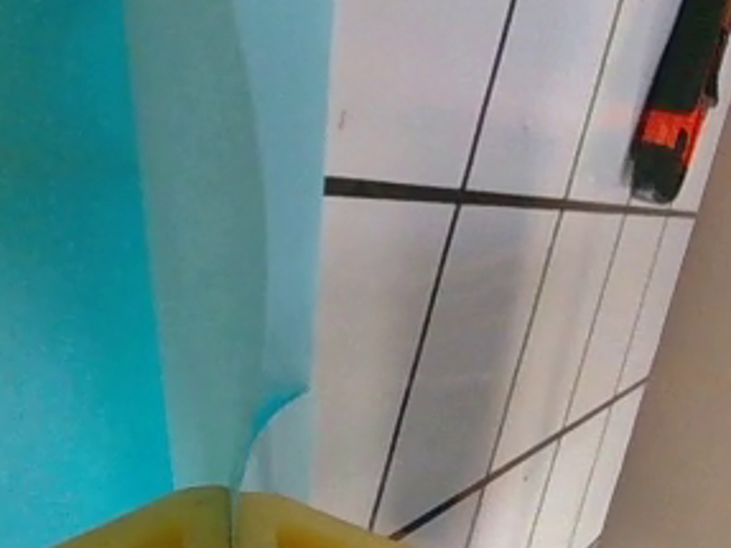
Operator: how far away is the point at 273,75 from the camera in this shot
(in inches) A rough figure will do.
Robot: approximately 7 in
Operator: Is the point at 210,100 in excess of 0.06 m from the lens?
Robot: yes
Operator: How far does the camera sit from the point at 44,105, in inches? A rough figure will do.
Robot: approximately 5 in
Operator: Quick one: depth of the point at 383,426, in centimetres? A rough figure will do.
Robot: approximately 27 cm
